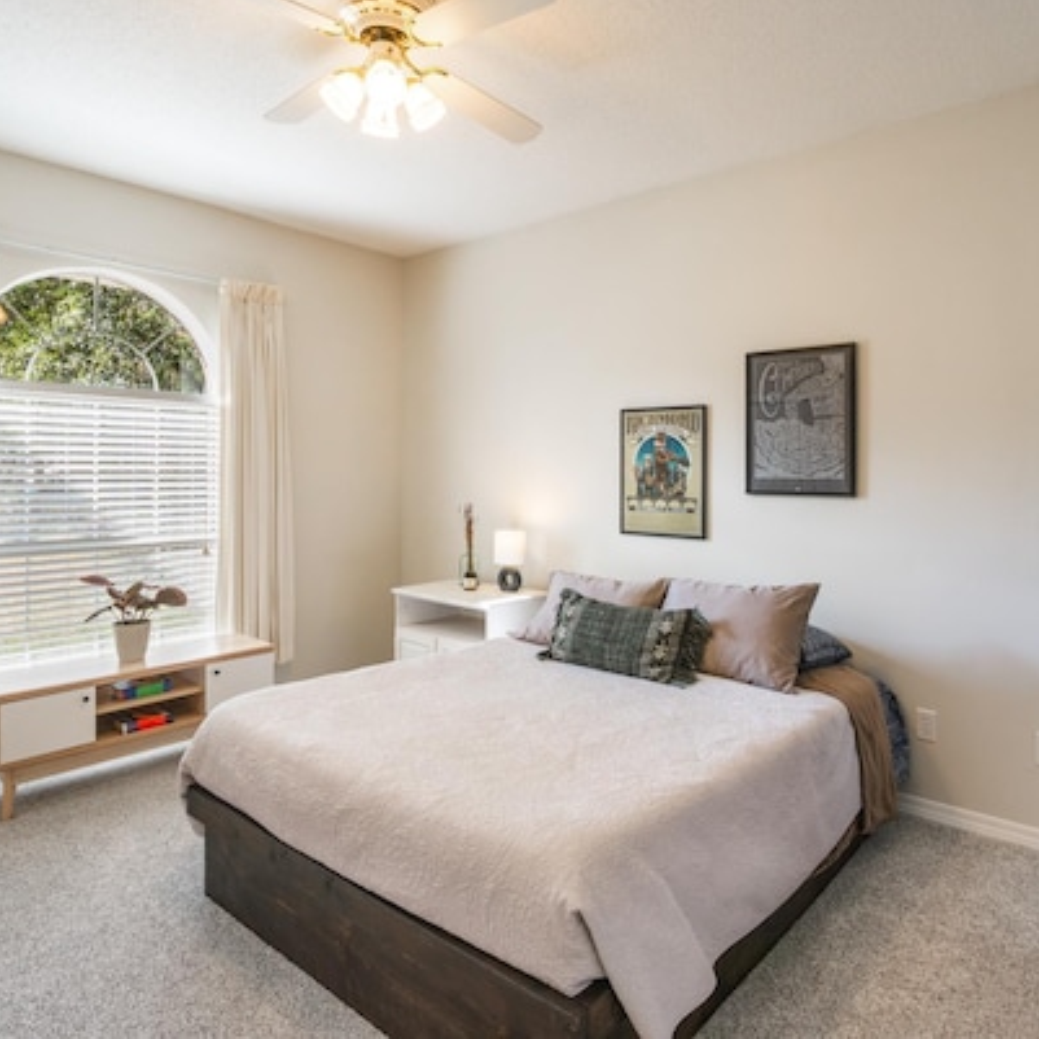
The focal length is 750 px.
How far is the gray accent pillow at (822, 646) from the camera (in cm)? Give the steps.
Endpoints: (799, 652), (852, 652)
Real size ~ 20.6 cm
Size in pixels = 852 - 799 = 53 px
Distance from the camera = focal length * real size / size in pixels = 750 * 20.6 / 53 = 291.5 cm
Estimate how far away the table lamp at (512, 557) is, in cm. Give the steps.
Endpoints: (510, 528), (510, 593)
Real size ~ 35.4 cm
Size in pixels = 593 - 528 = 65 px
Distance from the camera = focal length * real size / size in pixels = 750 * 35.4 / 65 = 408.5 cm
